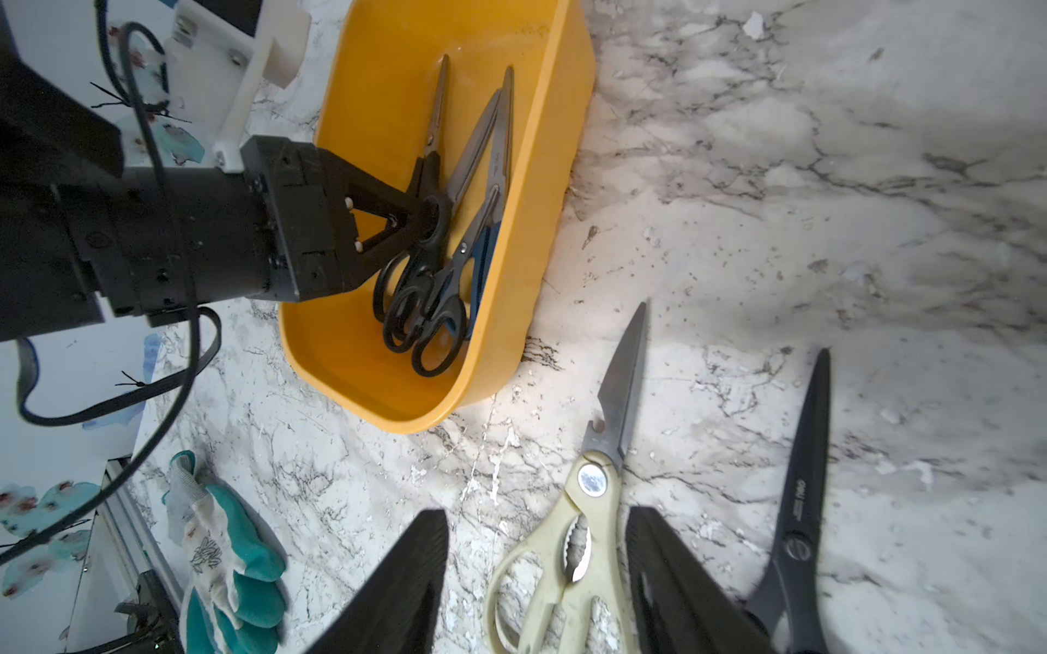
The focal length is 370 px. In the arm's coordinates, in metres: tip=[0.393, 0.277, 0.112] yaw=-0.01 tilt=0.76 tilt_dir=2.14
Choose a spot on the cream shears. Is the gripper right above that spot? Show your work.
Cream shears: at (592, 481)
Spot straight below the gripper: (620, 463)
Gap right in the picture ≈ -0.014 m
Gap up in the picture ≈ -0.008 m
Picture right, in the arm's axes = (cos(yaw), sin(yaw)) = (cos(-0.01), sin(-0.01)) = (1.000, -0.010)
Picture up, in the arm's axes = (-sin(yaw), cos(yaw)) = (0.010, 1.000)
Move = gap right · picture right + gap up · picture up = -0.014 · (1.000, -0.010) + (-0.008) · (0.010, 1.000) = (-0.014, -0.008) m
New position = tip + move = (0.393, 0.277) + (-0.014, -0.008) = (0.379, 0.269) m
Distance to move = √((-0.014)² + (-0.008)²) = 0.016 m
Lined up (within 0.02 m)? 0.016 < 0.02, so yes
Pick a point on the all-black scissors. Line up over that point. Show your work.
All-black scissors: at (805, 481)
Spot straight below the gripper: (620, 463)
Gap right in the picture ≈ 0.074 m
Gap up in the picture ≈ 0.001 m
Picture right, in the arm's axes = (cos(yaw), sin(yaw)) = (cos(-0.01), sin(-0.01)) = (1.000, -0.010)
Picture up, in the arm's axes = (-sin(yaw), cos(yaw)) = (0.010, 1.000)
Move = gap right · picture right + gap up · picture up = 0.074 · (1.000, -0.010) + 0.001 · (0.010, 1.000) = (0.074, 0.000) m
New position = tip + move = (0.393, 0.277) + (0.074, 0.000) = (0.467, 0.277) m
Distance to move = √(0.074² + 0.000²) = 0.074 m
Lined up before moving (within 0.02 m)? 0.074 ≥ 0.02, so no
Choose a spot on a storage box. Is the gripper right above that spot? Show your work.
Storage box: at (340, 339)
Spot straight below the gripper: (620, 463)
Gap right in the picture ≈ -0.167 m
Gap up in the picture ≈ 0.062 m
Picture right, in the arm's axes = (cos(yaw), sin(yaw)) = (cos(-0.01), sin(-0.01)) = (1.000, -0.010)
Picture up, in the arm's axes = (-sin(yaw), cos(yaw)) = (0.010, 1.000)
Move = gap right · picture right + gap up · picture up = -0.167 · (1.000, -0.010) + 0.062 · (0.010, 1.000) = (-0.166, 0.064) m
New position = tip + move = (0.393, 0.277) + (-0.166, 0.064) = (0.227, 0.341) m
Distance to move = √((-0.166)² + 0.064²) = 0.178 m
Lined up (within 0.02 m)? 0.178 ≥ 0.02, so no
